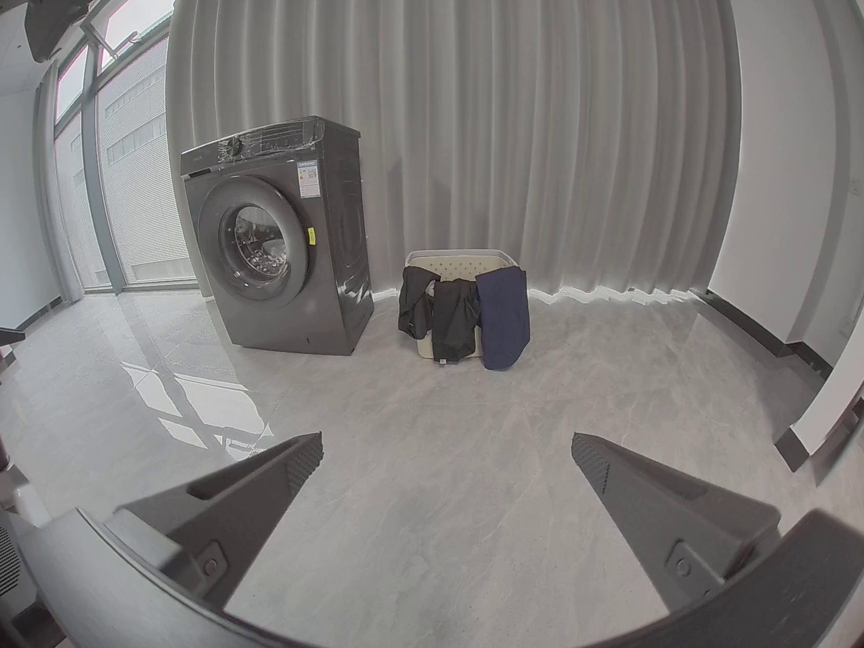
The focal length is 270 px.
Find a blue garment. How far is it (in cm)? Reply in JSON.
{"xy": [503, 297], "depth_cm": 85.0}
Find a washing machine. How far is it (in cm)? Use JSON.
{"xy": [276, 204], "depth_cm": 72.2}
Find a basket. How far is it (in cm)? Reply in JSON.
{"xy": [455, 264], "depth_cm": 108.6}
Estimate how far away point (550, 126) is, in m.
1.077
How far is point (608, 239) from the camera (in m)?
1.315
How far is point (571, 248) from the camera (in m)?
1.356
